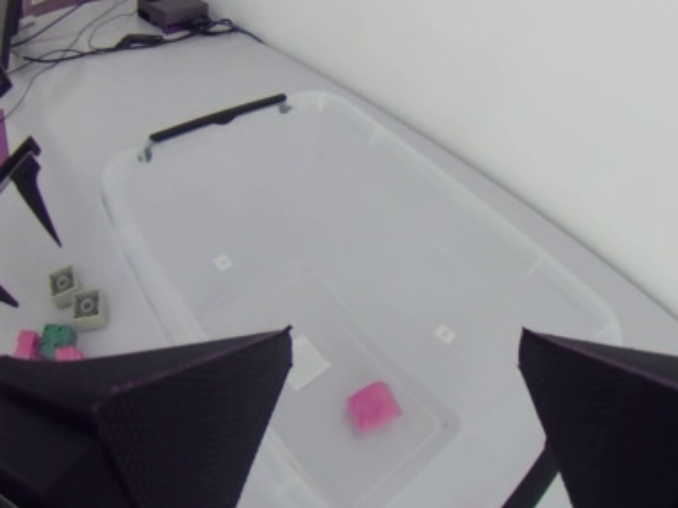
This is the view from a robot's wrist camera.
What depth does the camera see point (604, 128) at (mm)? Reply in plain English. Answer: I'd estimate 399 millimetres.
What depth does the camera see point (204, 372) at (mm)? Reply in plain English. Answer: I'd estimate 69 millimetres.
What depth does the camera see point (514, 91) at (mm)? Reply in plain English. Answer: I'd estimate 468 millimetres.
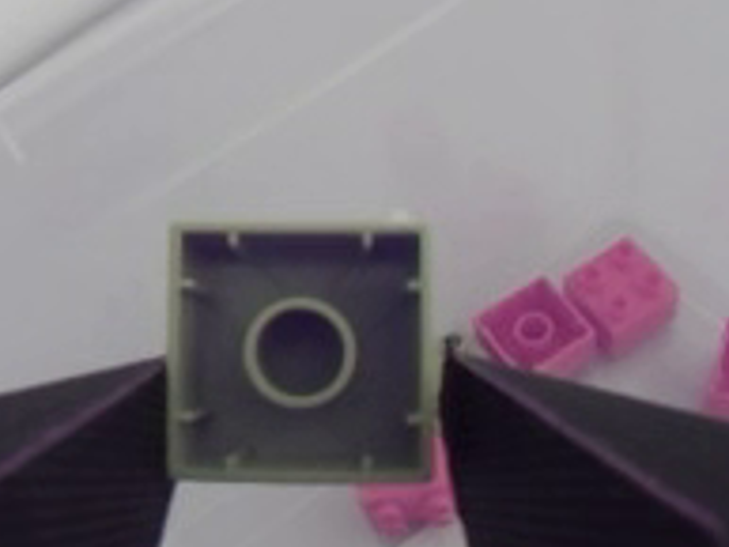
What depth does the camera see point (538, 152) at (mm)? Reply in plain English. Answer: I'd estimate 294 millimetres.
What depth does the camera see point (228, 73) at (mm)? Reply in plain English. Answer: I'd estimate 204 millimetres.
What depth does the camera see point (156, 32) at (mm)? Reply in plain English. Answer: I'd estimate 188 millimetres.
